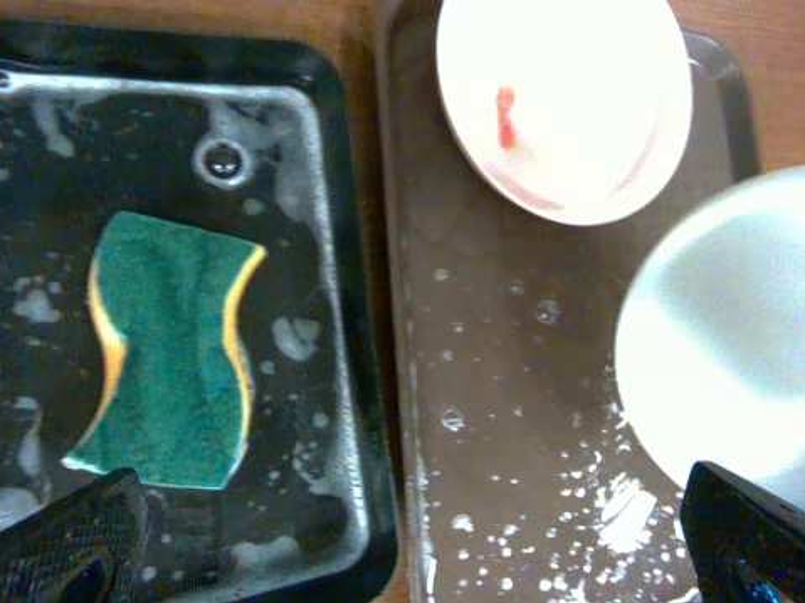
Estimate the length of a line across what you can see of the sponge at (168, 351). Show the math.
Physical size: about 12.5 cm
Edge pixels: (151, 486), (185, 226)
Size in the image = sqrt((185 - 151)^2 + (486 - 226)^2) = 262 px
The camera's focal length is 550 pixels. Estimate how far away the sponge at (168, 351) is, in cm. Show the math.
Distance = focal length * physical size / size in the image = 550 * 12.5 / 262 = 26.2 cm
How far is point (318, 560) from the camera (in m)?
0.273
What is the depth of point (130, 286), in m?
0.260
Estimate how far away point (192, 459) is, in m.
0.259
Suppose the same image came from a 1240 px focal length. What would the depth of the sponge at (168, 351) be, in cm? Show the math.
Distance = focal length * physical size / size in the image = 1240 * 12.5 / 262 = 59.2 cm
